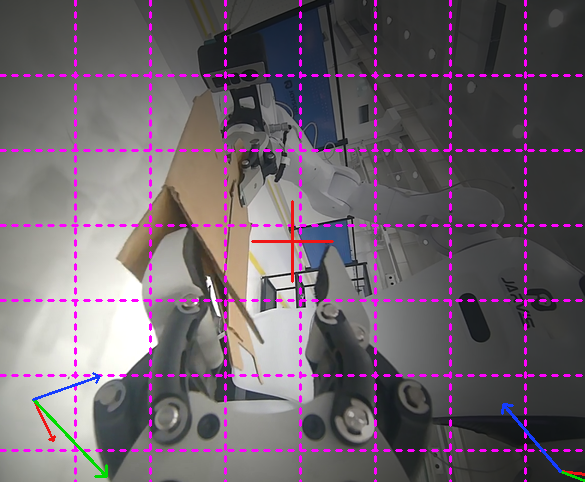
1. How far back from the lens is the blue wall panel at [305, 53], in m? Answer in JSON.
{"value_m": 2.5}
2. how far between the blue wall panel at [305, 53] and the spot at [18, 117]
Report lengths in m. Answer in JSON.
{"value_m": 2.9}
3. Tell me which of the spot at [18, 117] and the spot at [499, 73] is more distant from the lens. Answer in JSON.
{"value": "spot at [499, 73]"}
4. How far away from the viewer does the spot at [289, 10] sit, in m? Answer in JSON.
{"value_m": 2.2}
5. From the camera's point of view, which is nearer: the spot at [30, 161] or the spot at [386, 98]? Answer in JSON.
{"value": "spot at [30, 161]"}
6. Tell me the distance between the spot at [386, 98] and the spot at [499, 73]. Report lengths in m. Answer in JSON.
{"value_m": 2.3}
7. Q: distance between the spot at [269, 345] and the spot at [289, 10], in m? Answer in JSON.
{"value_m": 2.9}
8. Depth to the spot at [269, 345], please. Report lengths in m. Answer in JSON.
{"value_m": 0.5}
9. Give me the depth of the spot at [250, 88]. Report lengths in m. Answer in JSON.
{"value_m": 0.3}
